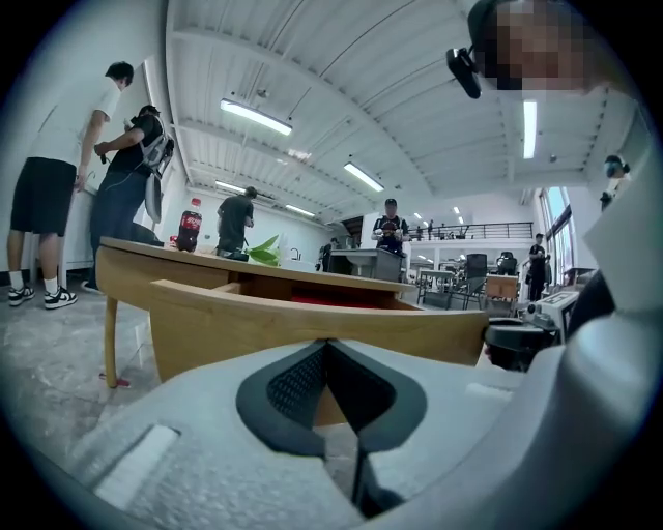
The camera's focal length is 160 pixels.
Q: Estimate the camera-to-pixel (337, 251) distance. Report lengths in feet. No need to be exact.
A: 7
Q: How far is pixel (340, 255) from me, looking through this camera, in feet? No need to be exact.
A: 7
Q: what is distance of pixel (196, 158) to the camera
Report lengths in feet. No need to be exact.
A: 10
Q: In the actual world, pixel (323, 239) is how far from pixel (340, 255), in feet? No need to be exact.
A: 13
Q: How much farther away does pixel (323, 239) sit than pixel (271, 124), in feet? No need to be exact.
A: 13
